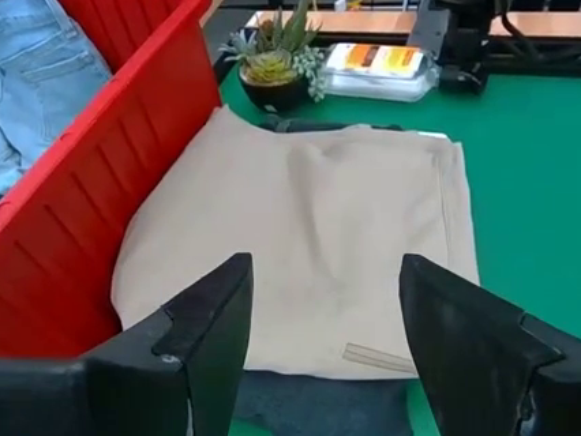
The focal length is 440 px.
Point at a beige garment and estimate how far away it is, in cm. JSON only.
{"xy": [323, 200], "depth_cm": 39.6}
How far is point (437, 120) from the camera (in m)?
0.560
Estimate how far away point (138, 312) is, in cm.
34.4
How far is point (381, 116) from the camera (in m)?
0.582
